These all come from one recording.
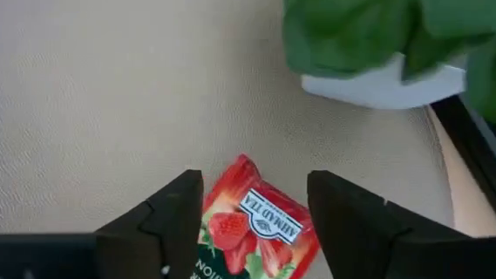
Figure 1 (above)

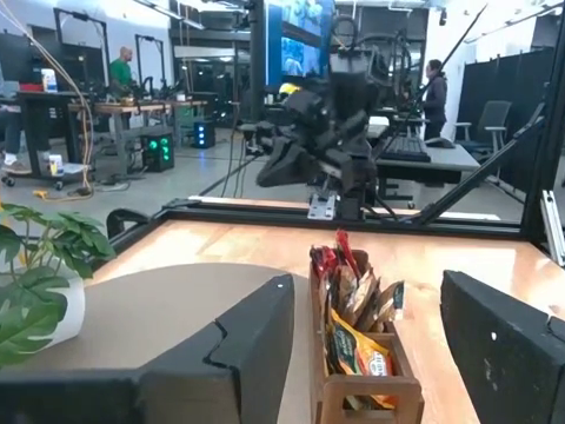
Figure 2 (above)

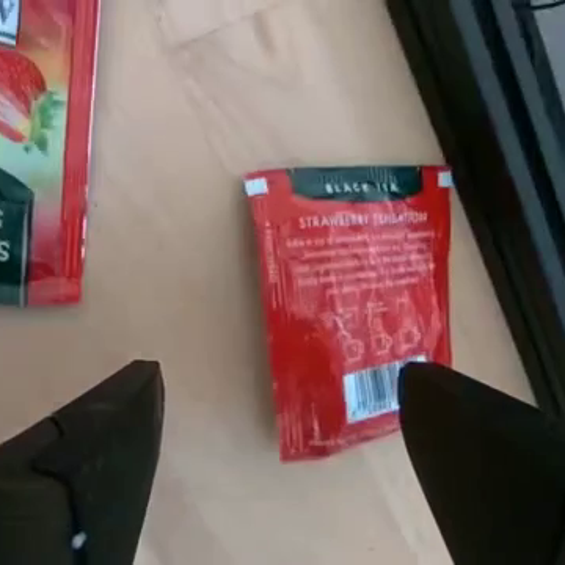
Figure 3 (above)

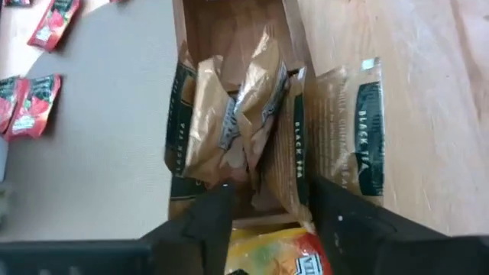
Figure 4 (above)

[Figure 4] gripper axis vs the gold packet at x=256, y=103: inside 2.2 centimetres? no
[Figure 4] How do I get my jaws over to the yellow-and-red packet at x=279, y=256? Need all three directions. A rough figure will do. Getting the fingertips onto the yellow-and-red packet at x=279, y=256 requires moving 1 centimetre right, 4 centimetres down and 0 centimetres back.
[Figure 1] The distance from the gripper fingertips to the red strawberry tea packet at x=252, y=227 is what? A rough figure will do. Distance from the fingertips to the red strawberry tea packet at x=252, y=227: 4 centimetres.
